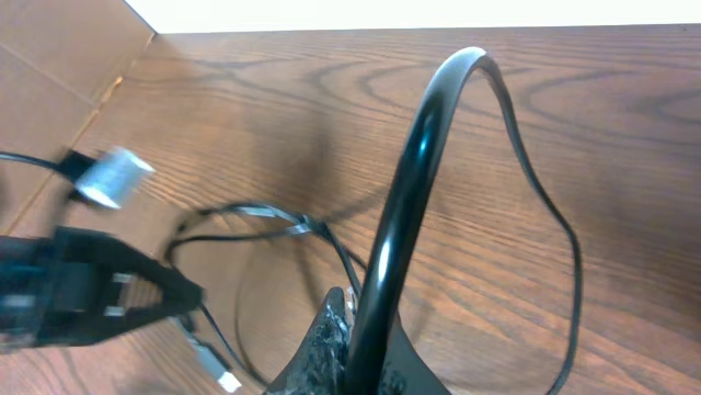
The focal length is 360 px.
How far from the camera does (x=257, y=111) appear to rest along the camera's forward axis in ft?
1.794

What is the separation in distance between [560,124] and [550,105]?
0.085 ft

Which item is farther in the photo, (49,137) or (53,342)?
(49,137)

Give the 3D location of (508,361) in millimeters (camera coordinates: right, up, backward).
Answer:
(130, -133, -284)

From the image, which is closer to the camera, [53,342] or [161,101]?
[53,342]

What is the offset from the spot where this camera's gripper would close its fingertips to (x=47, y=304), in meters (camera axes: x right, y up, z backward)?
(-0.158, -0.022, -0.091)

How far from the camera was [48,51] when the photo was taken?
26.17 inches

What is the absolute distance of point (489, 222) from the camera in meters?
0.339

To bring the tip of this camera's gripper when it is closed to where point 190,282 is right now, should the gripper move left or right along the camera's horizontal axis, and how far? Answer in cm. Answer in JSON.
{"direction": "left", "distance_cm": 12.1}

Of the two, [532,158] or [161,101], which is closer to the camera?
[532,158]

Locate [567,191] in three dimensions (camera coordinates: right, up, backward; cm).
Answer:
(20.2, 0.4, -32.3)

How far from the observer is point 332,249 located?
0.390 metres

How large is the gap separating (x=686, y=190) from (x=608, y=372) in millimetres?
162

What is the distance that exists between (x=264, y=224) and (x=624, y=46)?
442 millimetres

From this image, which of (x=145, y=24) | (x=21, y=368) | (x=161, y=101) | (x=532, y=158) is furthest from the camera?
(x=145, y=24)

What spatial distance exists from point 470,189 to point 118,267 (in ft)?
1.007

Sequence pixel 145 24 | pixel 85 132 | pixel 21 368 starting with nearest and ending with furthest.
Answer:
pixel 21 368 → pixel 85 132 → pixel 145 24

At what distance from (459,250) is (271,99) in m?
0.366

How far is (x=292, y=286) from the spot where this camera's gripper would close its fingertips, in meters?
0.307

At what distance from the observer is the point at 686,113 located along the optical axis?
0.314m

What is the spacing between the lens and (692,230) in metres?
0.275

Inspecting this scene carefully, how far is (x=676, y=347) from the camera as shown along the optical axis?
250 mm

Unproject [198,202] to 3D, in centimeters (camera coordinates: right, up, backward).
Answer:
(-21.2, -1.0, -50.7)

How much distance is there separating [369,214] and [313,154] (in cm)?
12.3

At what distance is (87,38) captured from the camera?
70.9 centimetres

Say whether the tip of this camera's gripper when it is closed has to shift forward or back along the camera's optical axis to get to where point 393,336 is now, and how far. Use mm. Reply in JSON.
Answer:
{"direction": "back", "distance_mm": 26}

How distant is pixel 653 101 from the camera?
0.329 metres
